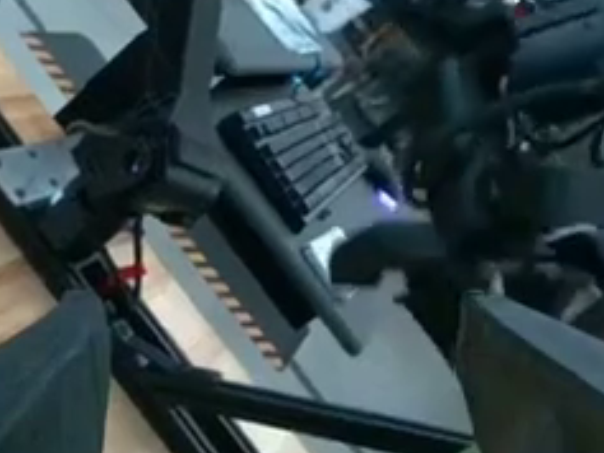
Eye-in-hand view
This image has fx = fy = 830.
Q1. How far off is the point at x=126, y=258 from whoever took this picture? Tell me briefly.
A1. About 71.5 cm from the camera.

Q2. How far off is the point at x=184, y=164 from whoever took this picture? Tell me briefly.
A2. About 60.1 cm from the camera.

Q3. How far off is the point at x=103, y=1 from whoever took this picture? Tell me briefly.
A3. About 357.6 cm from the camera.

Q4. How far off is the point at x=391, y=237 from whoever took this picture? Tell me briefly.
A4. About 44.2 cm from the camera.

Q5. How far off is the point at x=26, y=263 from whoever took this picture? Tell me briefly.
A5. About 62.9 cm from the camera.

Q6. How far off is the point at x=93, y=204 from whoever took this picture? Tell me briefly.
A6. About 62.0 cm from the camera.

